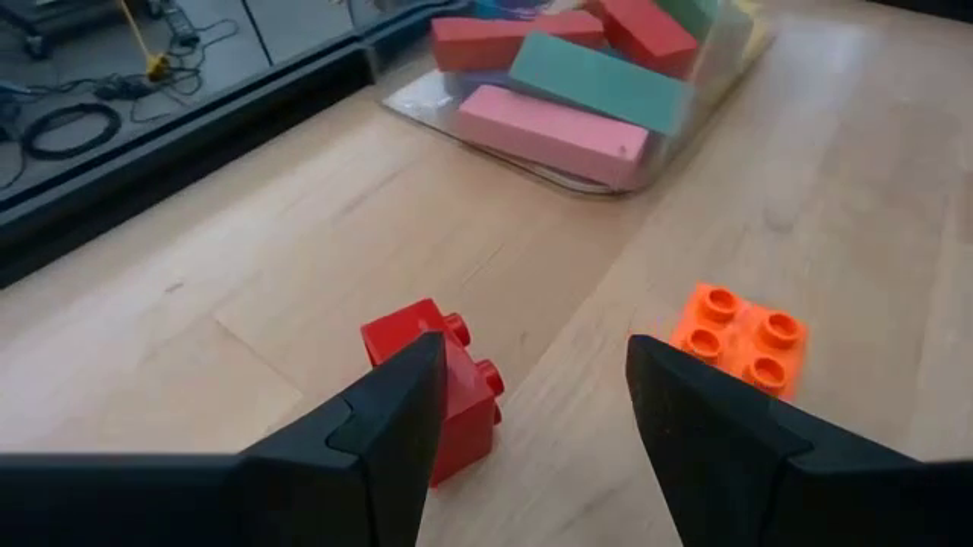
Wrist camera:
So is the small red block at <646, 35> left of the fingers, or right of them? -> Right
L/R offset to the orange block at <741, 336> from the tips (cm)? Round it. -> Right by 6 centimeters
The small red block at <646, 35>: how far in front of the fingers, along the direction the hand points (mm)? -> 144 millimeters
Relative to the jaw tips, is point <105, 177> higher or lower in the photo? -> Higher
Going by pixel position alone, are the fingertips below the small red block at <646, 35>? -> Yes
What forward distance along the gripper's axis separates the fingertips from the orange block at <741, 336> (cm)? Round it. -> 2 centimeters
